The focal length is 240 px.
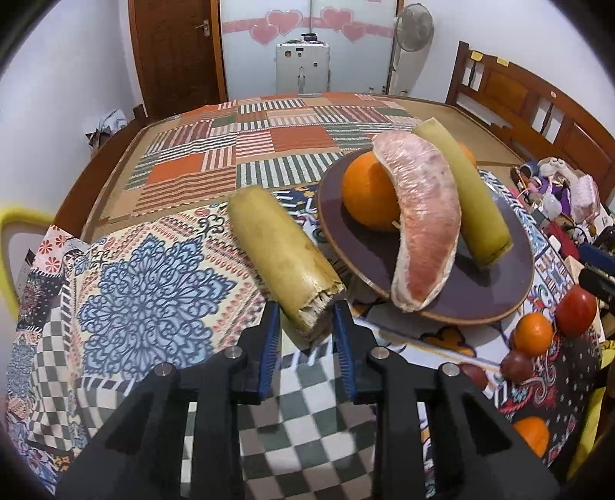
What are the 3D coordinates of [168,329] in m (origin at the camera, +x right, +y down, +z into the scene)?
(-0.091, 0.053, 0.129)

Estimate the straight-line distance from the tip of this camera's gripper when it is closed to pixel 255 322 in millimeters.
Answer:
33

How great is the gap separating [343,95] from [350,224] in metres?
1.15

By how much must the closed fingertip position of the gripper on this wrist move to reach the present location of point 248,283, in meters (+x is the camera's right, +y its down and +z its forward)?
(-0.039, -0.012, 0.022)

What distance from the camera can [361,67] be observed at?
61.78 inches

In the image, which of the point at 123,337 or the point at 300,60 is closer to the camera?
the point at 123,337

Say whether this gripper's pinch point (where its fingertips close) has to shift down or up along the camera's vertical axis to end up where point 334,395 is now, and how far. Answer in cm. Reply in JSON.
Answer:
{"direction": "down", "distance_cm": 4.3}

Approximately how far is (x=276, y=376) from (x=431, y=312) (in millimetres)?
90

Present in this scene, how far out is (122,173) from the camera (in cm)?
59.5

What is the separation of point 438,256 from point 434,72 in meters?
1.96

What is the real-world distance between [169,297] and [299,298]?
9.6 cm

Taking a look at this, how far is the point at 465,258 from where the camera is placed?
0.15m

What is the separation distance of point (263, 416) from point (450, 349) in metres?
0.12

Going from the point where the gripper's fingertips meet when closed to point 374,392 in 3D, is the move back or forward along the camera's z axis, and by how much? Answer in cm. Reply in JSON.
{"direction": "back", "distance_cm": 6.7}

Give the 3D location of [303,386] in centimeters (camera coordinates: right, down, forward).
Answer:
(-0.2, 7.3, 11.1)

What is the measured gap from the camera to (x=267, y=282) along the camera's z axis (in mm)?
132

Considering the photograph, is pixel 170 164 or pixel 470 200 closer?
pixel 470 200

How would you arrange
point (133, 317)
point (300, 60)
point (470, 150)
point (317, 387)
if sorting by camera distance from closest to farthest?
point (317, 387) < point (133, 317) < point (470, 150) < point (300, 60)

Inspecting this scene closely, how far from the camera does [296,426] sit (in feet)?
0.32

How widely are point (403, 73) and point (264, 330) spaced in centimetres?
229.2

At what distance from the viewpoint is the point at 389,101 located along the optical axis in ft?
3.35

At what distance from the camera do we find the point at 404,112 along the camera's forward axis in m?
0.91

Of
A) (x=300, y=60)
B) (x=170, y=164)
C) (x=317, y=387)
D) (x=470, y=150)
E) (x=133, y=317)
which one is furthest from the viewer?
(x=300, y=60)

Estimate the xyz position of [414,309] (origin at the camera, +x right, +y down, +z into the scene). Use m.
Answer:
(0.053, 0.030, 0.107)

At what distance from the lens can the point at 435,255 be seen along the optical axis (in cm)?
10.8

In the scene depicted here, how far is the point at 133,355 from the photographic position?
0.11 meters
